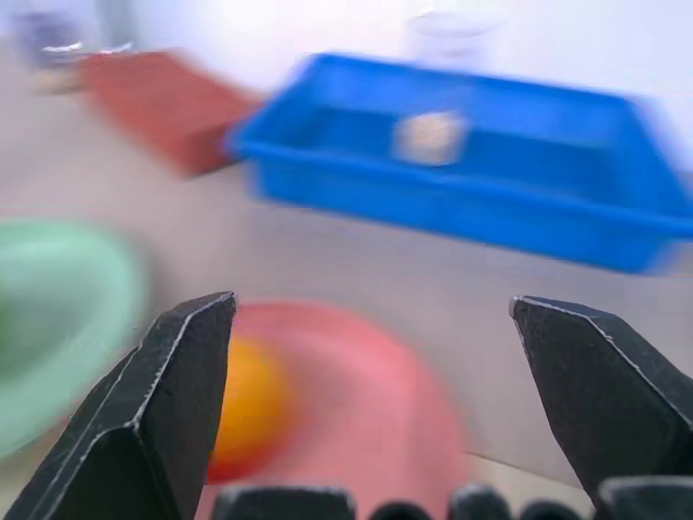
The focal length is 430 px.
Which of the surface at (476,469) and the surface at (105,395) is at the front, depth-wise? surface at (105,395)
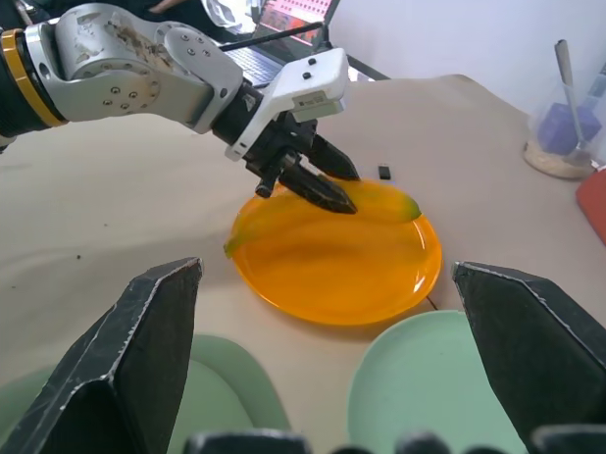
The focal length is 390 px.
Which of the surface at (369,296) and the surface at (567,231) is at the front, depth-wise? surface at (369,296)
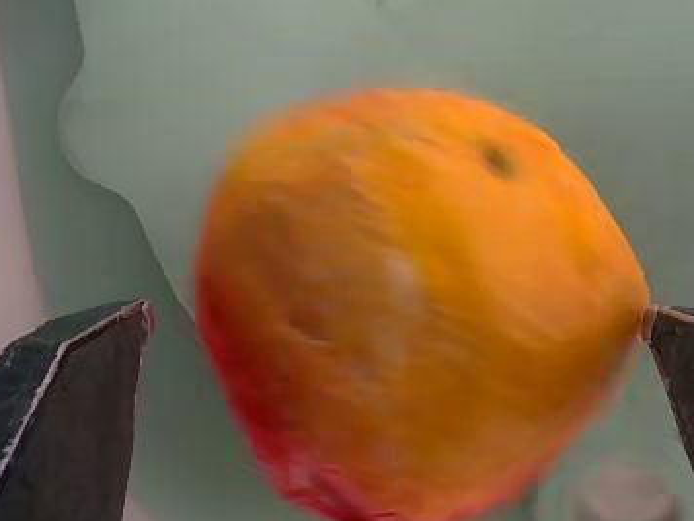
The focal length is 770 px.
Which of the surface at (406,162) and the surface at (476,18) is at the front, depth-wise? surface at (406,162)
